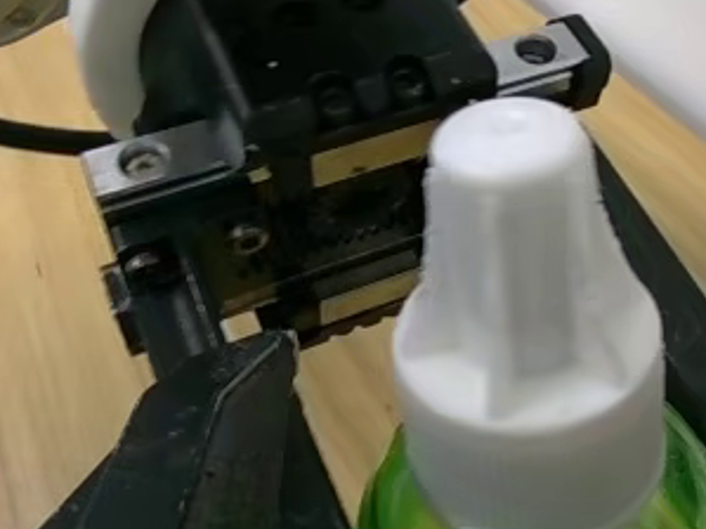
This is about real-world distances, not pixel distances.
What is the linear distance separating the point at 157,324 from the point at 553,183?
2.94 inches

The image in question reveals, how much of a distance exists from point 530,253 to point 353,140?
5.2cm

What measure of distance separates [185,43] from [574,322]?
8.2cm

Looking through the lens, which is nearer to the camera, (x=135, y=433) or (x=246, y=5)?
(x=135, y=433)

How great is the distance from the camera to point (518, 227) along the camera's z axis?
0.07 meters

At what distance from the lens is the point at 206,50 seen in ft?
0.43

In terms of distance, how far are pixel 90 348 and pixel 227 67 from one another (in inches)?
10.48

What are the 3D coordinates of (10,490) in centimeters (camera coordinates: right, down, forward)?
(-11.9, 7.9, 33.8)

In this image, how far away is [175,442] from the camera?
0.08 m

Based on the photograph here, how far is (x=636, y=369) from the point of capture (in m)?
0.08

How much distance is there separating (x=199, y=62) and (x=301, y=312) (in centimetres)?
4.2

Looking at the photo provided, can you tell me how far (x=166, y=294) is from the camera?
13.4 cm

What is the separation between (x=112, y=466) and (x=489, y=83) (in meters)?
0.07

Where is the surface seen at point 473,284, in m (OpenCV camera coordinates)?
(0.010, 0.002, 0.078)

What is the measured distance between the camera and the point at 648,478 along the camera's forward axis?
0.09m

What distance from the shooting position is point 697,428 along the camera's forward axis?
0.11 meters

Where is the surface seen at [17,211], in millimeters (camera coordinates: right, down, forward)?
(-151, -24, 435)

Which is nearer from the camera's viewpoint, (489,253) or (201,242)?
(489,253)

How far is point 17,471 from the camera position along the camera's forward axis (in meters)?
0.34

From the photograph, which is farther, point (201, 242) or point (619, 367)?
point (201, 242)

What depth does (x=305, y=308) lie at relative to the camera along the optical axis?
150 mm
